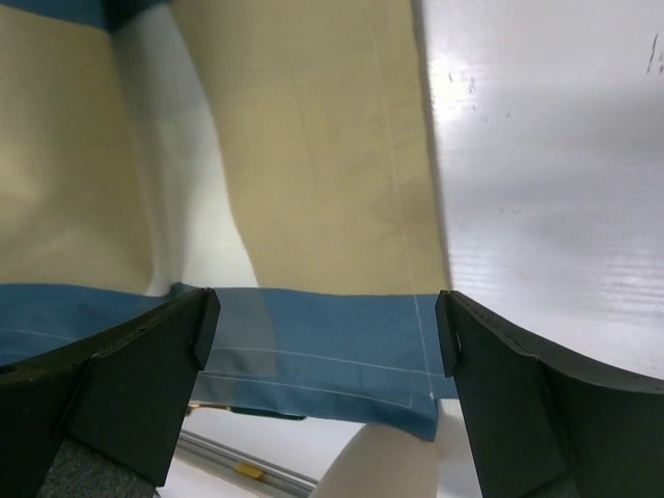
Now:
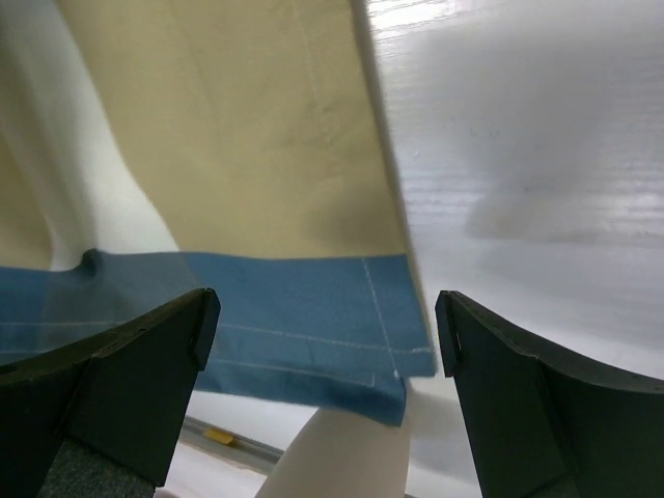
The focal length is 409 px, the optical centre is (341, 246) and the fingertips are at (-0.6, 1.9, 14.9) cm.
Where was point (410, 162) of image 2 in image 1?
[456, 226]
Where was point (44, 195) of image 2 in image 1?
[155, 237]
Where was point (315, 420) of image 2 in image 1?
[362, 433]
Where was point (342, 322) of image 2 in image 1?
[390, 349]
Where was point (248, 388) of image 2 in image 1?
[302, 408]
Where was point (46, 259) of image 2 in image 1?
[144, 286]
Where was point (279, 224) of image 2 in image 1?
[349, 267]
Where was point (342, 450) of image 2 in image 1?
[386, 456]
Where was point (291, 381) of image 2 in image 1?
[339, 401]
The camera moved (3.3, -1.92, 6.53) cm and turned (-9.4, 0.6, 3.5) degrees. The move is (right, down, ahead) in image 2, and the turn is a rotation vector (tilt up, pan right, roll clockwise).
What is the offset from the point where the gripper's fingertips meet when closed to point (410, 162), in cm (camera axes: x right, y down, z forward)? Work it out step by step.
Same point in image 1: (456, 226)
Lens distortion: small
Corrected for the turn = (456, 226) rotated by (9.4, -0.6, -3.5) degrees = (450, 151)
Disparity in x = 450 − 410 = 40 px
Pixels from centre = 450 − 341 = 109 px
Depth = (focal length × move right − pixels from centre × move ahead) ÷ disparity = (409 × 3.3 − 109 × 6.53) ÷ 40 = (1349.7 − 711.77) ÷ 40 = 637.93 ÷ 40 = 15.9 cm
Right of the camera = (x − centre x) × depth ÷ focal length = (410 − 341) × 15.9 ÷ 409 = 2.7 cm
Down from the camera = (y − centre y) × depth ÷ focal length = (162 − 246) × 15.9 ÷ 409 = -3.3 cm
Offset = (right, down, depth) − fingertips = (2.7, -3.3, 15.9) − (-0.6, 1.9, 14.9) = (3.3, -5.2, 1.0) cm
Between the fingers? no
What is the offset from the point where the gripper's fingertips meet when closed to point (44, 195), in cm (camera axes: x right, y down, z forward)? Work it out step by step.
Same point in image 1: (155, 237)
Lens distortion: small
Corrected for the turn = (155, 237) rotated by (9.4, -0.6, -3.5) degrees = (145, 181)
Disparity in x = 145 − 44 = 101 px
Pixels from centre = 145 − 341 = -196 px
Depth = (focal length × move right − pixels from centre × move ahead) ÷ disparity = (409 × 3.3 − (-196) × 6.53) ÷ 101 = (1349.7 − (-1279.88)) ÷ 101 = 2629.58 ÷ 101 = 26.0 cm
Right of the camera ≈ -19.2 cm
Down from the camera ≈ -3.3 cm
Offset = (right, down, depth) − fingertips = (-19.2, -3.3, 26.0) − (-0.6, 1.9, 14.9) = (-18.6, -5.2, 11.1) cm
Between the fingers? no
